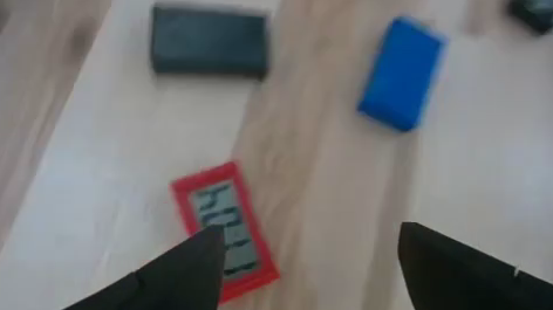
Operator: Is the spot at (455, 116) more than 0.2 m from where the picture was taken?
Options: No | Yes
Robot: Yes
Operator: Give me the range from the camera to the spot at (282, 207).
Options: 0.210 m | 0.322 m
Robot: 0.210 m
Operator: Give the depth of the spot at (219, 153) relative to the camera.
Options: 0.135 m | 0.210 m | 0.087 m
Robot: 0.210 m
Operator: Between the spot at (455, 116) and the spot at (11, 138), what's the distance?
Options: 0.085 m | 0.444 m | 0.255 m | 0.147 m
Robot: 0.255 m
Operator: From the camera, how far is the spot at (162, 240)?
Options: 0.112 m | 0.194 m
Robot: 0.194 m
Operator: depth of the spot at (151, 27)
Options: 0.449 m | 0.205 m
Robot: 0.205 m
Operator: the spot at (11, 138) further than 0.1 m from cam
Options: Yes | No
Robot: Yes
